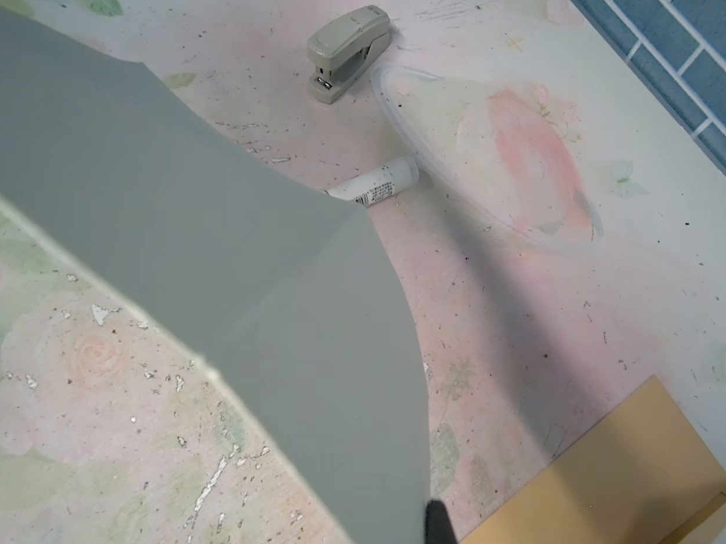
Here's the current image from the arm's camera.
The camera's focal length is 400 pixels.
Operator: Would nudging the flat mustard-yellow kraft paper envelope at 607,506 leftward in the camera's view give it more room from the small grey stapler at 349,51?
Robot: No.
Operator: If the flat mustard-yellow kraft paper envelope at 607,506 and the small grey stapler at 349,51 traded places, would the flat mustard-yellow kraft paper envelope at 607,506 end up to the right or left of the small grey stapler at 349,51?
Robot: Left.
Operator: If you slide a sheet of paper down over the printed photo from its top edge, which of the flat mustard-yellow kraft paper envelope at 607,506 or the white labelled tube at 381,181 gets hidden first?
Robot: The white labelled tube.
